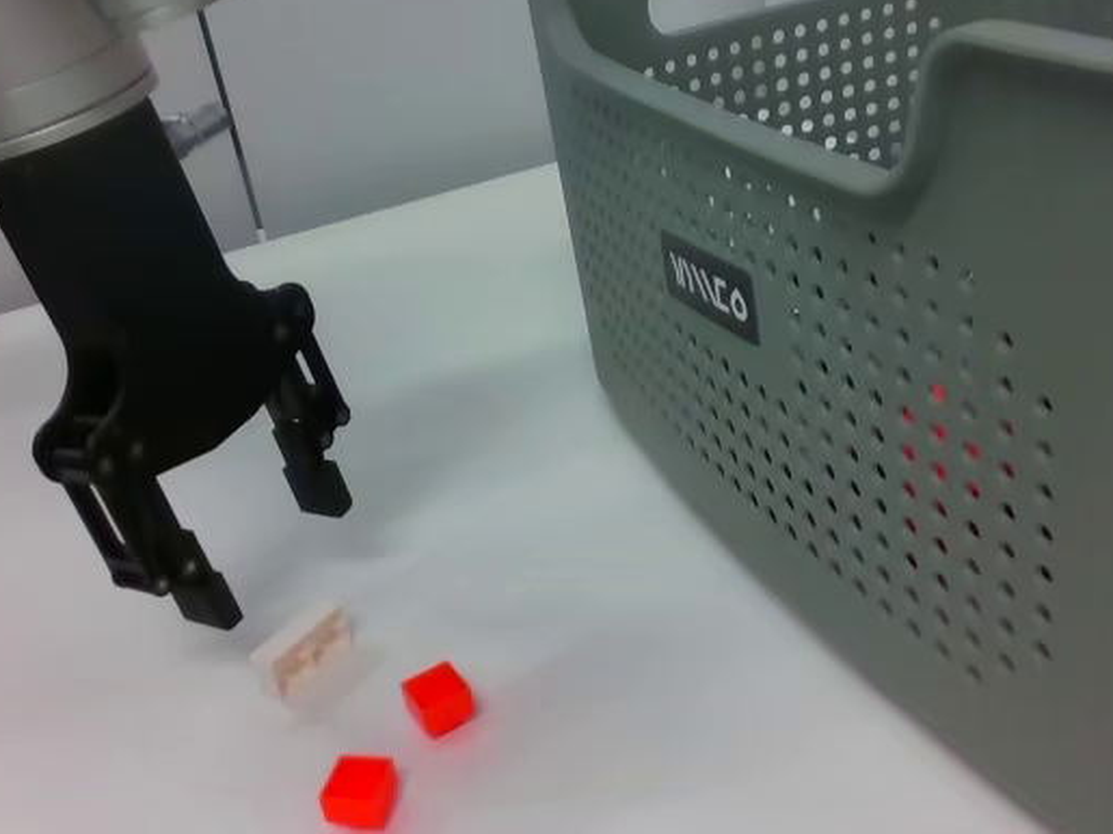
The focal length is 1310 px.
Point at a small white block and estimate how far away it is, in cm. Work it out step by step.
Pixel: (318, 634)
Edges: (263, 684), (344, 610)
Apparent size = sqrt((344 - 263)^2 + (684 - 610)^2) = 110 px
Real size ≈ 3.6 cm
Distance = focal length * real size / apparent size = 1310 * 3.6 / 110 = 42.9 cm
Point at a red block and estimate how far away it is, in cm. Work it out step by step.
Pixel: (439, 694)
Edges: (426, 671), (455, 729)
Apparent size = sqrt((455 - 426)^2 + (729 - 671)^2) = 65 px
Real size ≈ 1.8 cm
Distance = focal length * real size / apparent size = 1310 * 1.8 / 65 = 36.3 cm
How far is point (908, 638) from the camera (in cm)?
33.5
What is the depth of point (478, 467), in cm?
51.1
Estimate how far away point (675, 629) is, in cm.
40.7
